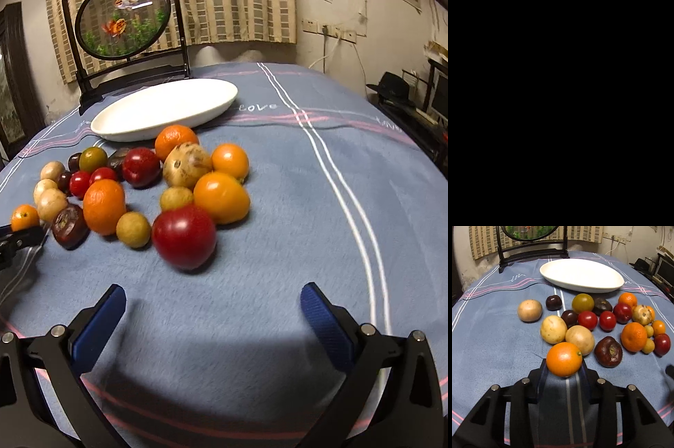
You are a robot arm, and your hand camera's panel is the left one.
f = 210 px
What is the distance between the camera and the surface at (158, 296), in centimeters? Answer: 12.6 centimeters
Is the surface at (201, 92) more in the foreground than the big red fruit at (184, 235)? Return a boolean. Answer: false
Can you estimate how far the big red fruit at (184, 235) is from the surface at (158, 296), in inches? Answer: 1.8 inches
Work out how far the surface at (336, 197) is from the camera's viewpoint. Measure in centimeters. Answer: 17.1 centimeters
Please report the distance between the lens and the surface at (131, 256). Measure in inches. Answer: 5.8 inches
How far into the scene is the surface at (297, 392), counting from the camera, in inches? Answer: 3.2 inches
